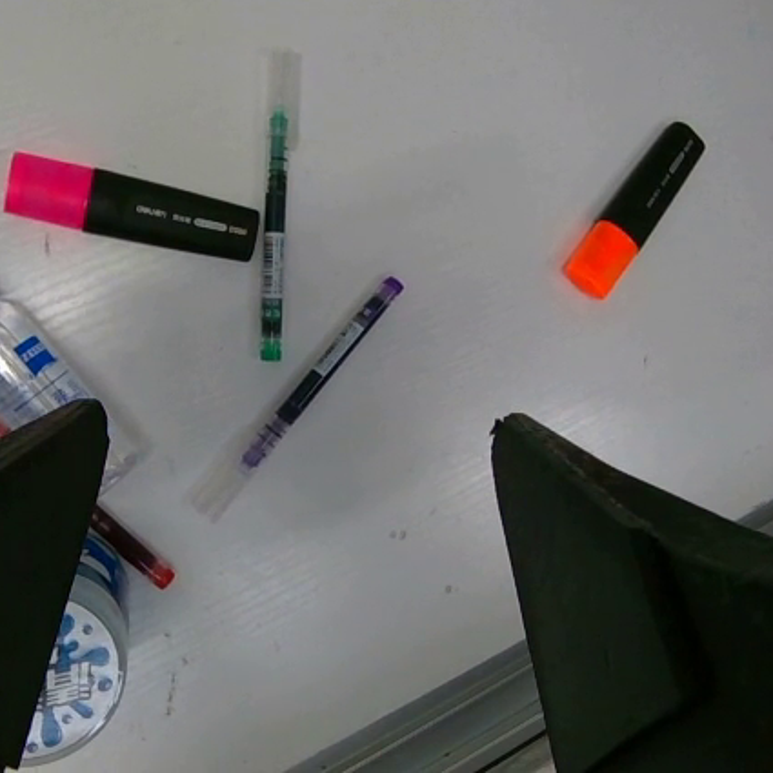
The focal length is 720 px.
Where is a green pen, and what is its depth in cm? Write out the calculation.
Position in the image: (284, 62)
Edges: (274, 361), (284, 50)
Span in the image = √((284 - 274)² + (361 - 50)²) = 311 px
Real span ≈ 14.3 cm
Distance from the camera = focal length · real span / span in the image = 720 · 14.3 / 311 = 33.1 cm
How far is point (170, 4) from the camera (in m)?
0.314
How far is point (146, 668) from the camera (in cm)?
32.2
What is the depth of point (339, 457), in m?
0.343
